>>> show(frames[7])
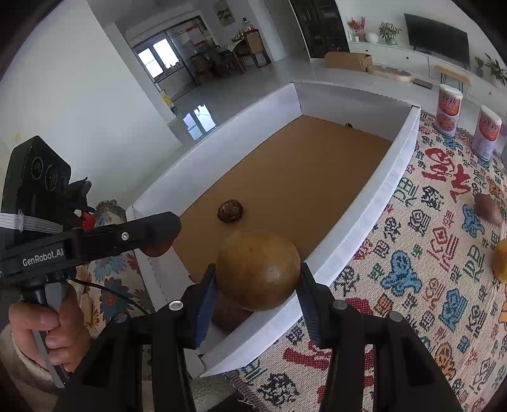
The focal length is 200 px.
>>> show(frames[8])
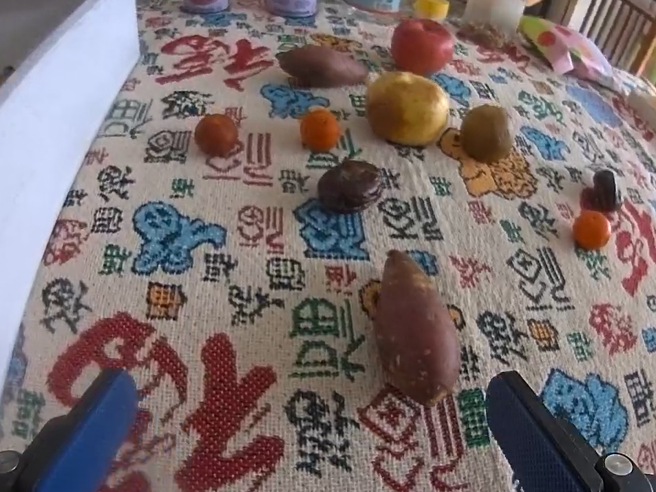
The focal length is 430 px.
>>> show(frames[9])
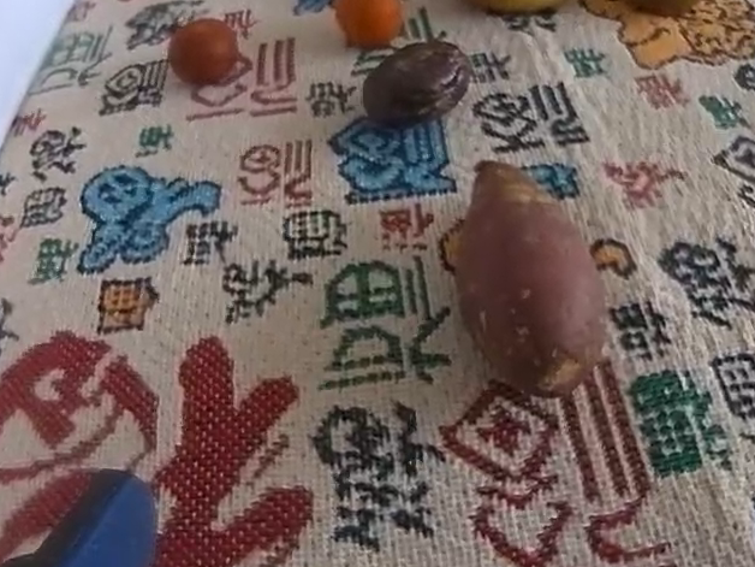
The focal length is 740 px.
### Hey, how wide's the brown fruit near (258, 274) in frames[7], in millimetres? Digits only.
47

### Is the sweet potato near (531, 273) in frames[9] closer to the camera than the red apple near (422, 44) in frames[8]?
Yep

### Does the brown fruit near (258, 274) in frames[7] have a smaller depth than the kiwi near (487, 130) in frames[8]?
Yep

